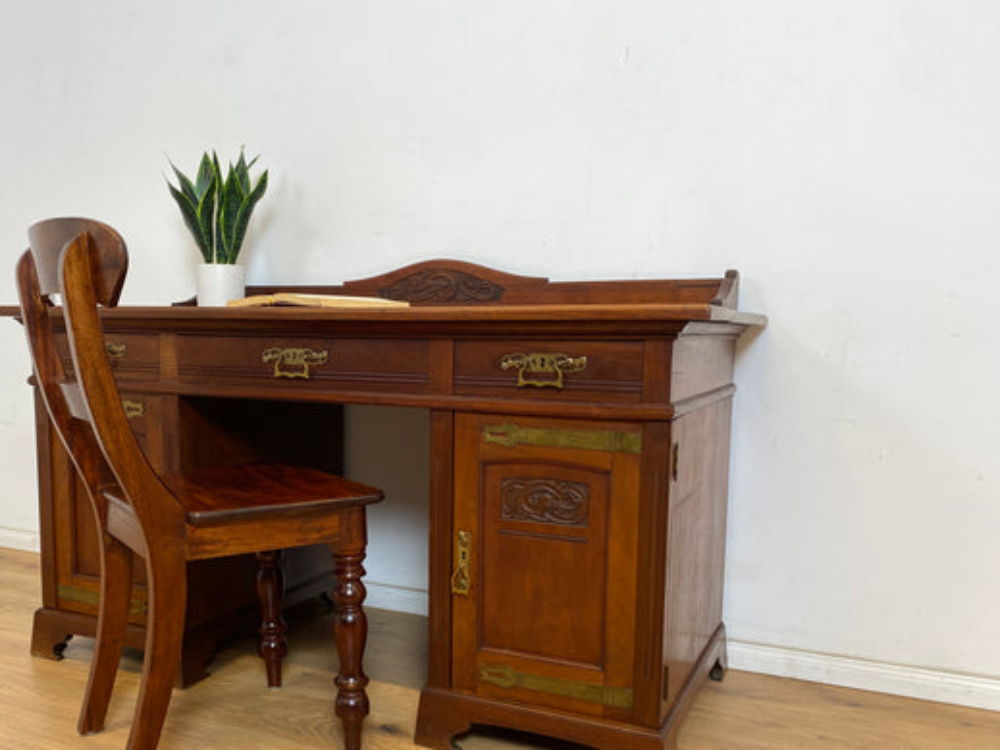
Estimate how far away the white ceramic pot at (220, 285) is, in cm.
227.7
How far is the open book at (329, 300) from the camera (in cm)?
189.8
